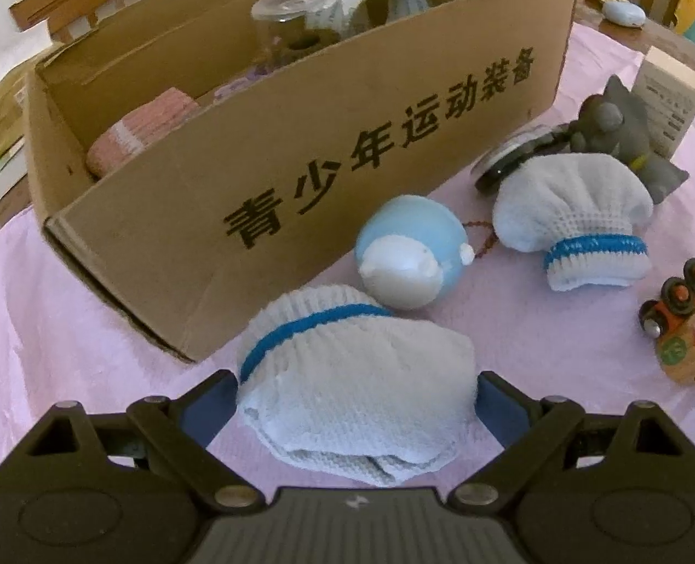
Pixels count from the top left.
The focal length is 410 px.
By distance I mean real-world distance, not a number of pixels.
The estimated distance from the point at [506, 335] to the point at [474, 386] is 4.8 centimeters.
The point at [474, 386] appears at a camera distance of 13.2 centimeters.
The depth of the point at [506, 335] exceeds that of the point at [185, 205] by 4.9 centimeters.
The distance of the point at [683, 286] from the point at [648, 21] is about 47.2 centimeters.
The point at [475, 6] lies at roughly 13.5 centimeters from the camera.
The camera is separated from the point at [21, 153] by 29.3 centimeters.
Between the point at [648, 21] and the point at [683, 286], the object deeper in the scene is the point at [648, 21].
